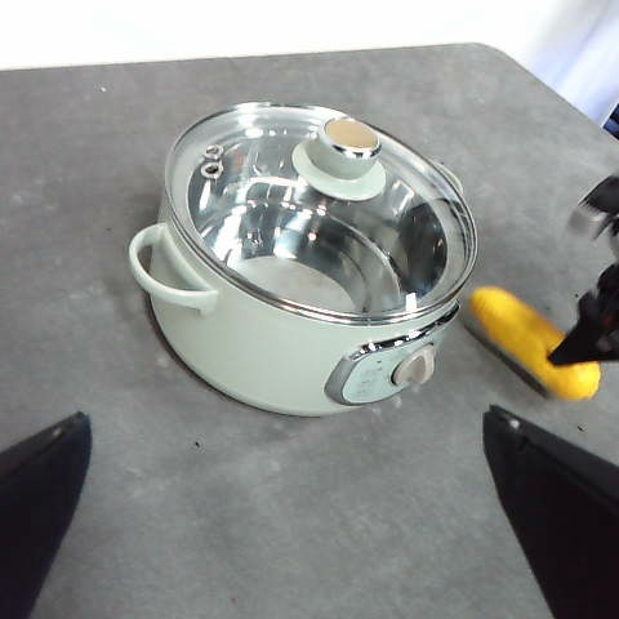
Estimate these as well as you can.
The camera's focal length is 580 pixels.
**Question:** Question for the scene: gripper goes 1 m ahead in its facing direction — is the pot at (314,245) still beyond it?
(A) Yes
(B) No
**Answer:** (B) No

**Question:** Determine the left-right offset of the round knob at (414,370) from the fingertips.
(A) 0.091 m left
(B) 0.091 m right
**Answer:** (B) 0.091 m right

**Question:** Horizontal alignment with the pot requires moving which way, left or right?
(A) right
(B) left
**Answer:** (A) right

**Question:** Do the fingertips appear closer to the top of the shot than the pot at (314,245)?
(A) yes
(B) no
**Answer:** (B) no

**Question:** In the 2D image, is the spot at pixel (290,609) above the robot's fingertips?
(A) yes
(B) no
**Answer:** (B) no

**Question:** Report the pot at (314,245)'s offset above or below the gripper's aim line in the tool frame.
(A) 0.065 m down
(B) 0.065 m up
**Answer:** (A) 0.065 m down

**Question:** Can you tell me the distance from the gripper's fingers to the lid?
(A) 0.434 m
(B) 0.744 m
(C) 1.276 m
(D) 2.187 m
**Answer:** (A) 0.434 m

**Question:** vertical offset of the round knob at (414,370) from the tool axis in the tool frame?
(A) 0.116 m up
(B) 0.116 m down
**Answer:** (B) 0.116 m down

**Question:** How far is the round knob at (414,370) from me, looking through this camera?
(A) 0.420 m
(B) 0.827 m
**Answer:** (A) 0.420 m

